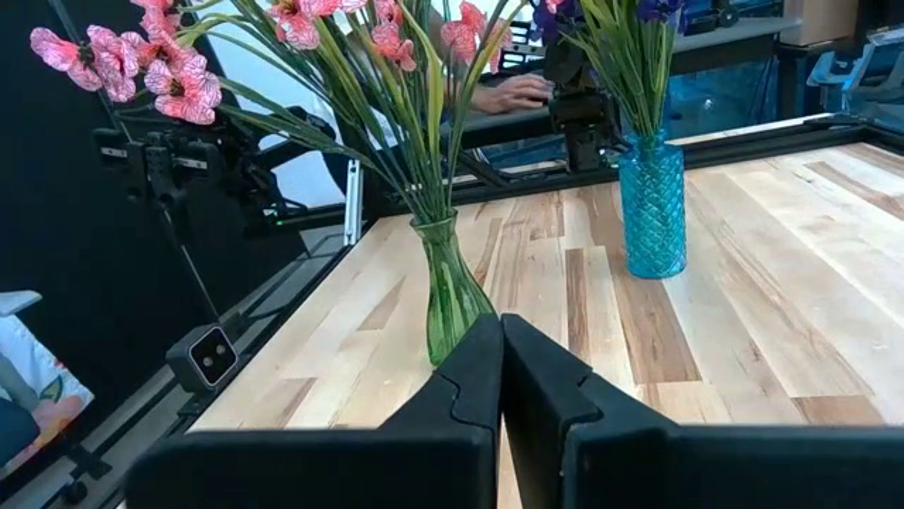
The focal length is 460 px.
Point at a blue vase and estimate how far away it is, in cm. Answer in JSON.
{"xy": [651, 163], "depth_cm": 39.3}
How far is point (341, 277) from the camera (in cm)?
60.6
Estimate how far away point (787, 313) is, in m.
0.35
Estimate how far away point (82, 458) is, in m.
1.62
